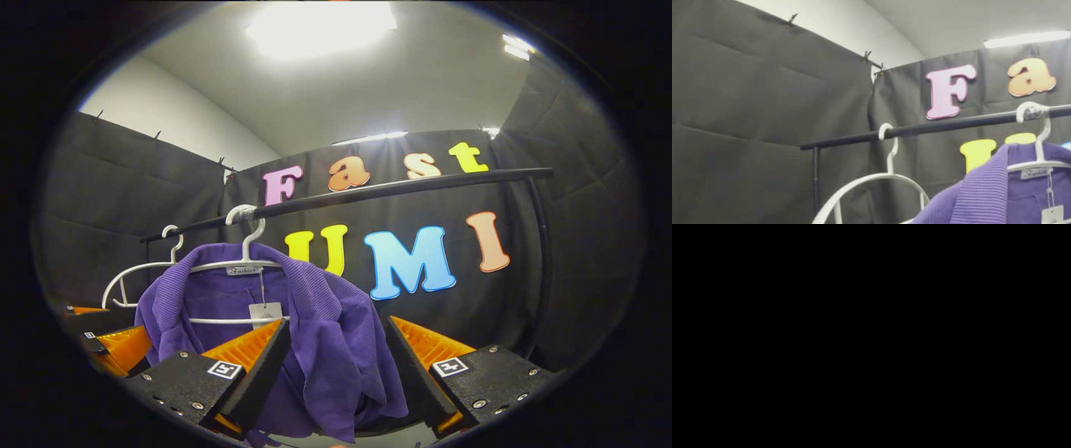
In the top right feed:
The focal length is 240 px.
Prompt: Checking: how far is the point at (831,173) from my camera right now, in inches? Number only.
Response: 46.1

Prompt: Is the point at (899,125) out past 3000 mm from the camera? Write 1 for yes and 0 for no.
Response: 0

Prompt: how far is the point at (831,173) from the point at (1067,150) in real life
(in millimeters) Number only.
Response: 1092

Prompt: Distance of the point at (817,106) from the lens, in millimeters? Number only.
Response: 1272

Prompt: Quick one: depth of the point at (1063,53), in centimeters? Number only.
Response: 90.2

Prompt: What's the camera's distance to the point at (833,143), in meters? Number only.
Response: 0.516

